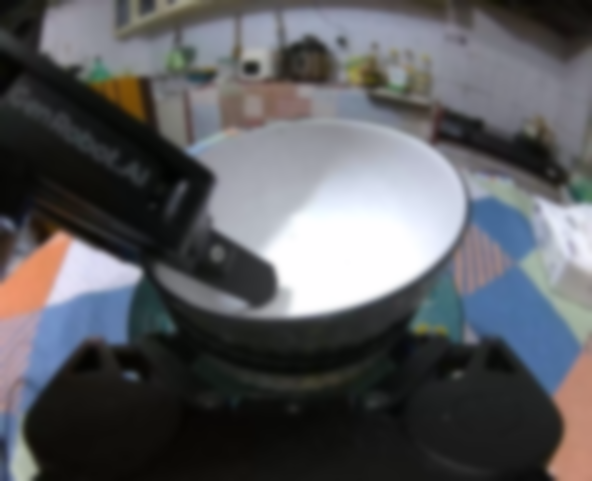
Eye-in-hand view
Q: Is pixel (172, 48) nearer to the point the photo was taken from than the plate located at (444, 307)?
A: Nope
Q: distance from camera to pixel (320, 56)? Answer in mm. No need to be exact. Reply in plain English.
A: Pixel (320, 56) sits about 1189 millimeters away.
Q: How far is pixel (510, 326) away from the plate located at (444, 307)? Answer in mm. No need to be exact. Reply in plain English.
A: 105 millimeters
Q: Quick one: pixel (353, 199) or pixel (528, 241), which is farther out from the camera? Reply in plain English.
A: Pixel (528, 241) sits farther back.
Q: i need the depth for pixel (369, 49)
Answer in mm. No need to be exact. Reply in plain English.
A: That's 1164 millimeters.
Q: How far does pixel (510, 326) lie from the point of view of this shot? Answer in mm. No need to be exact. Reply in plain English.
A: Depth: 177 millimeters.
